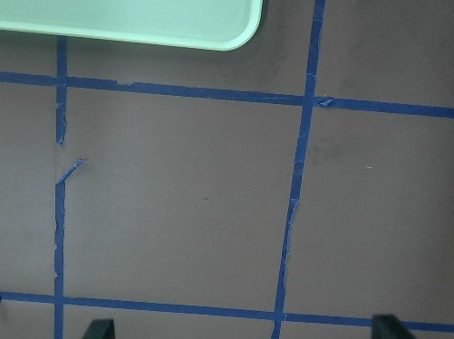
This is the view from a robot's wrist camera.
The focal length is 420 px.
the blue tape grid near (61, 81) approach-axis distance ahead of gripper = 26.4 cm
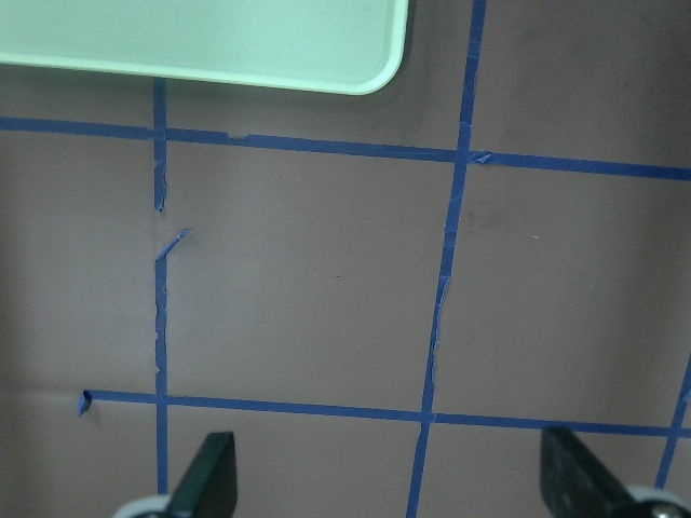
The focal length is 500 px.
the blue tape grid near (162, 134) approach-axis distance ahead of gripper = 25.4 cm
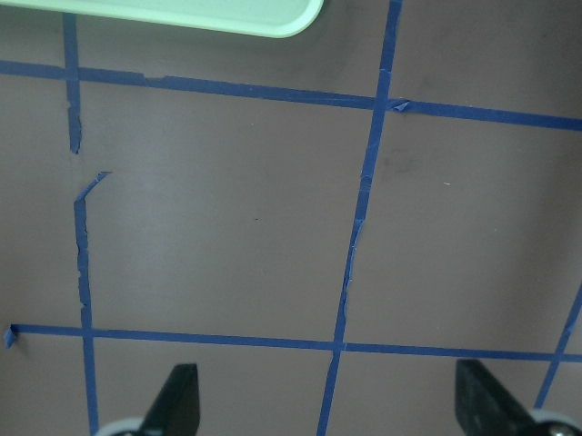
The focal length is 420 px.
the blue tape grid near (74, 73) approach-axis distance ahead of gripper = 18.0 cm
